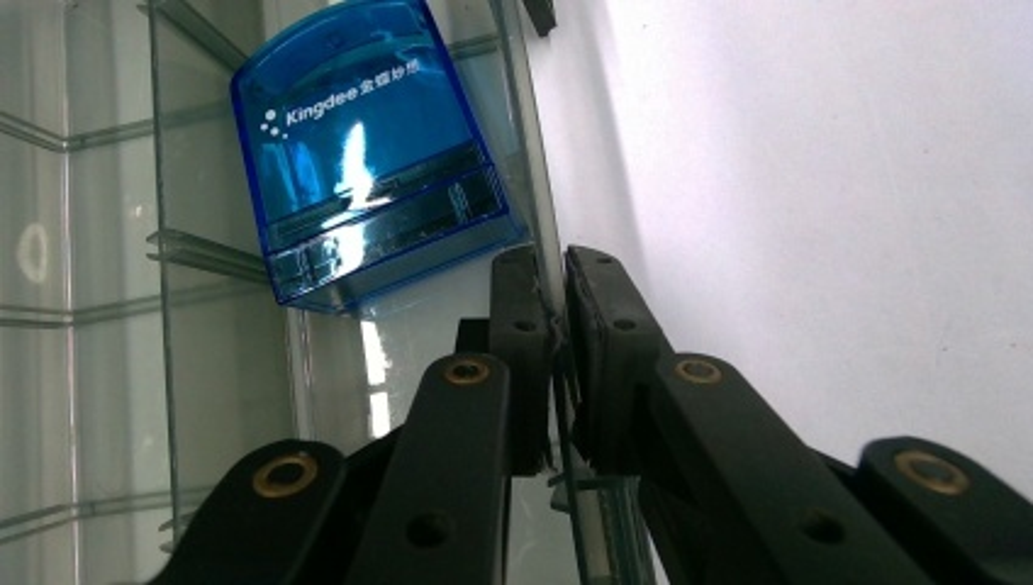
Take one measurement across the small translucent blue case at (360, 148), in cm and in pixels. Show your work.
Physical size ≈ 4.8 cm
Opposite edges: (251, 194), (467, 104)
Apparent size = √((467 - 251)² + (194 - 104)²) = 234 px
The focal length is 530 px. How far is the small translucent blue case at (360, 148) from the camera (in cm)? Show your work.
Distance = focal length · physical size / apparent size = 530 · 4.8 / 234 = 10.9 cm
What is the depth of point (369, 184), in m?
0.104
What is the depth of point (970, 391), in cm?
10.5
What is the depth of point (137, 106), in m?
0.143
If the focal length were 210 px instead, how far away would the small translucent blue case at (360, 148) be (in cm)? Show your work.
Distance = focal length · physical size / apparent size = 210 · 4.8 / 234 = 4.3 cm
